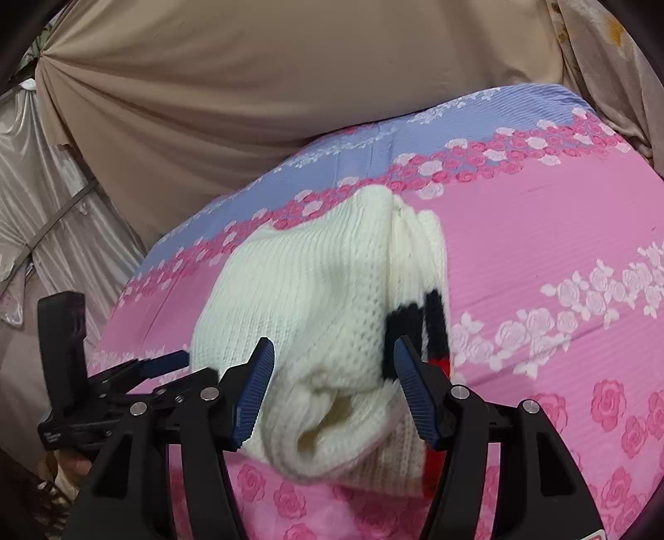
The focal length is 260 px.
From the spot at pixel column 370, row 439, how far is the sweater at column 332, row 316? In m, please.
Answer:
roughly 0.071 meters
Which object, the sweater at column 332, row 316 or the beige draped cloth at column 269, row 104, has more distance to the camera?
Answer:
the beige draped cloth
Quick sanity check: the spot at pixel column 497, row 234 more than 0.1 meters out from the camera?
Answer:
yes
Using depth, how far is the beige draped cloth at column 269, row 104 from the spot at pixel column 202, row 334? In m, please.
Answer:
roughly 0.525 meters
